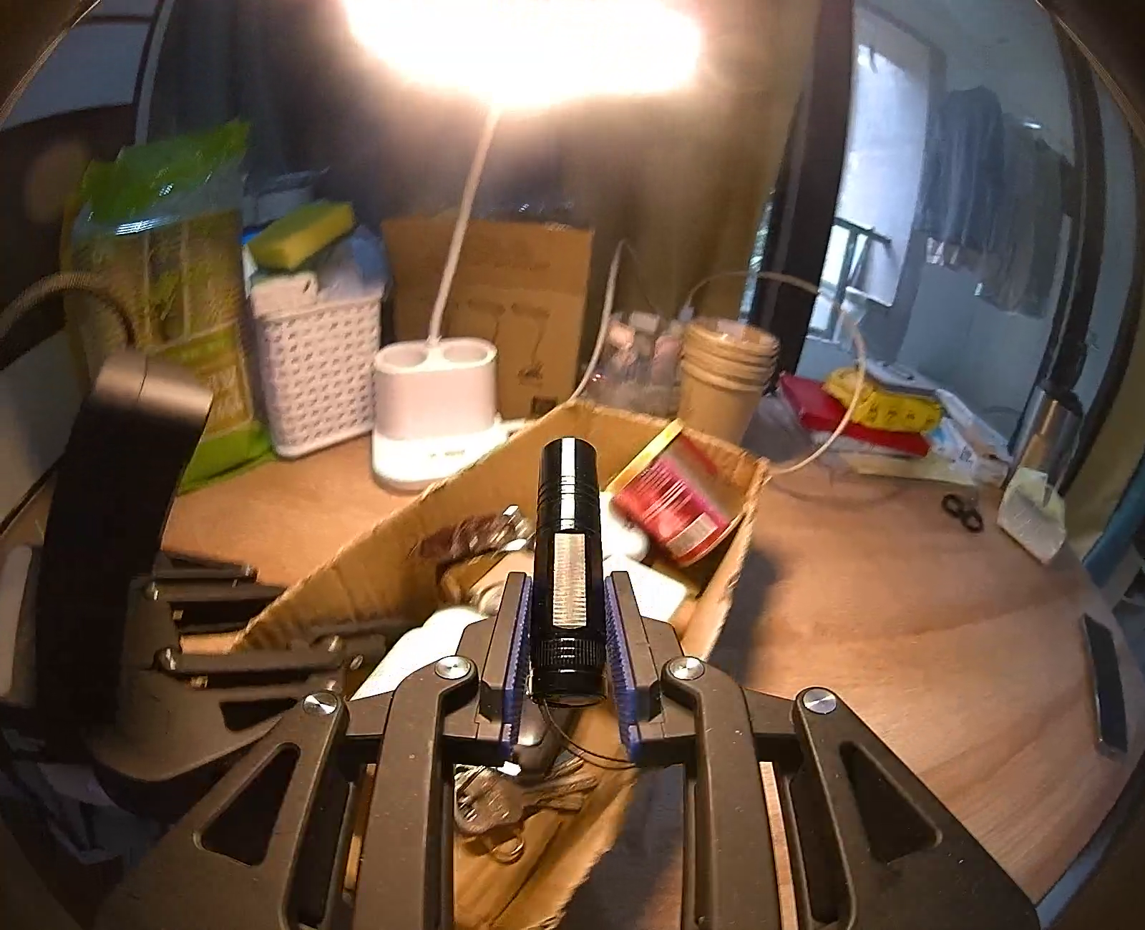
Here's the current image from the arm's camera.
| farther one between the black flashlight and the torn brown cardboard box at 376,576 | The torn brown cardboard box |
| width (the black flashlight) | 1.9 centimeters |
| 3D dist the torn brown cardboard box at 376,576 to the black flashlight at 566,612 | 9.7 centimeters |
